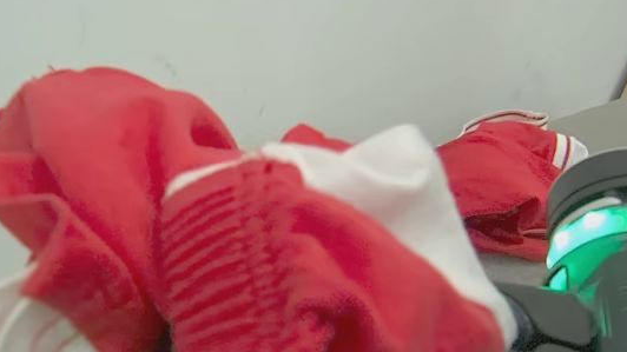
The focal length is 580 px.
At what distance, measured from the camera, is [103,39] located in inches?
25.19

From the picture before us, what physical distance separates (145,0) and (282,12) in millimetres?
211

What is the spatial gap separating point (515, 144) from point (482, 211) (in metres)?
0.091

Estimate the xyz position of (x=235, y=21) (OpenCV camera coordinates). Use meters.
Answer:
(-0.101, -0.194, 0.764)

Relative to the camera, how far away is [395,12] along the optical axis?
0.979 meters

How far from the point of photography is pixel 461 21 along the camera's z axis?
1.120m

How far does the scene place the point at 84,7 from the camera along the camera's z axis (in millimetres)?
612

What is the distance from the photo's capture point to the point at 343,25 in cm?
90.9

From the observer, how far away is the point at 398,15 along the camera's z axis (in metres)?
0.992

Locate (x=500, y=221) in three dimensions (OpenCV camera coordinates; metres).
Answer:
(0.168, 0.044, 0.563)

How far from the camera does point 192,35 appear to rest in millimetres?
726

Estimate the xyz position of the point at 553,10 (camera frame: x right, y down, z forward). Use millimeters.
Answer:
(474, -326, 1327)

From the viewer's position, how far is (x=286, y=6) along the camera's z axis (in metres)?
0.817

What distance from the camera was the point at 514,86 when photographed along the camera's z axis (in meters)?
1.364
